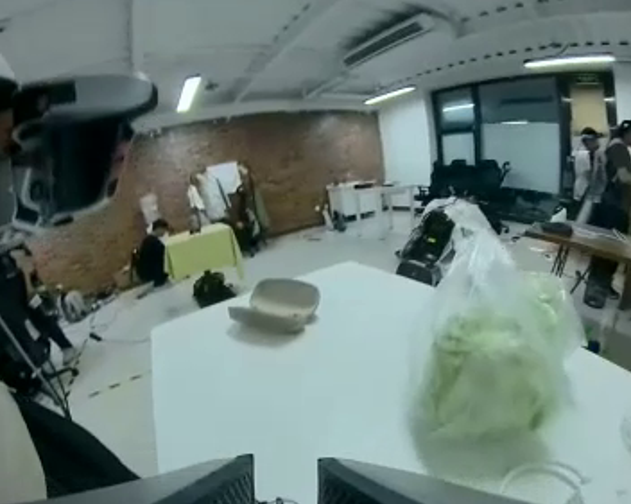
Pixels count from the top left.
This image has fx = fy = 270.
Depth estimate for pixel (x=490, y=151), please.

4.812 m

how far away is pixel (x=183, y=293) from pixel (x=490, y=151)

5.713 m

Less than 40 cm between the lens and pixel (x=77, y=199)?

yes

